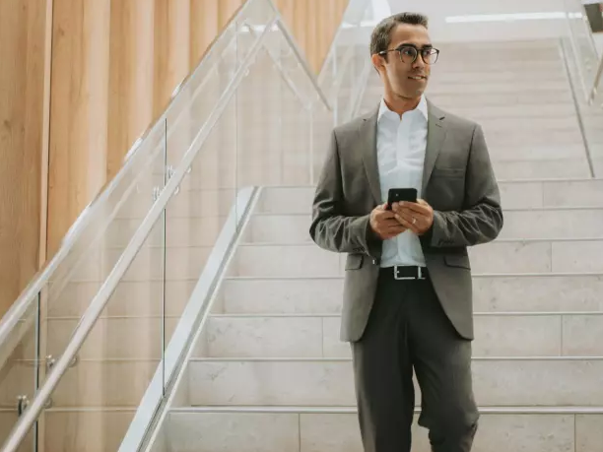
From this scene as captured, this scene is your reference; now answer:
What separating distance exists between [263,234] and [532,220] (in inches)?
57.5

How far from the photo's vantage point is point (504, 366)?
4.29 m

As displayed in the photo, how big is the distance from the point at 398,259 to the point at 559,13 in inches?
366

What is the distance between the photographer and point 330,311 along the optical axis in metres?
5.02

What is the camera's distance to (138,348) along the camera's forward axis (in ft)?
13.1

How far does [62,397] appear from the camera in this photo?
10.7ft

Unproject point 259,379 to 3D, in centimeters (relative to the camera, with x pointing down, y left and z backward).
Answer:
(63, 17, -445)

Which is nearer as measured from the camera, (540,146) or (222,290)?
(222,290)

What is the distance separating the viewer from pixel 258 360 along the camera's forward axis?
4.46m

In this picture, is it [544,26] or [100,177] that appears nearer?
[100,177]

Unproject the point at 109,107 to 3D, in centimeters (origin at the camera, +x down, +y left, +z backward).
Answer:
(-62, 100, -569)

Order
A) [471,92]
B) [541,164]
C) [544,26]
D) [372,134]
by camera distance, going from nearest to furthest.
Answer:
[372,134] < [541,164] < [471,92] < [544,26]

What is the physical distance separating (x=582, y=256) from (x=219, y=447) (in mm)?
2180

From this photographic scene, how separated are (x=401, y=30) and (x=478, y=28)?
15.3 meters

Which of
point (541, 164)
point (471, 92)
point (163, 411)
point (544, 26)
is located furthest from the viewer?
point (544, 26)

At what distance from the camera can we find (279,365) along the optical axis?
446cm

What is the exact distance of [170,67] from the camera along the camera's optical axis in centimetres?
625

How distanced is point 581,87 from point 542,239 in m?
4.39

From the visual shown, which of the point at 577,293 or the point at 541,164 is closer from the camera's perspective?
the point at 577,293

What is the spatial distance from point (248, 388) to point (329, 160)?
1.47 meters

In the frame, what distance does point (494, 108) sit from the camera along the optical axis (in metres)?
11.2

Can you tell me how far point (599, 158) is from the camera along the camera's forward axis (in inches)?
299

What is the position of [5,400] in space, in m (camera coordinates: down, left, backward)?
(0.48, 0.82, -3.01)
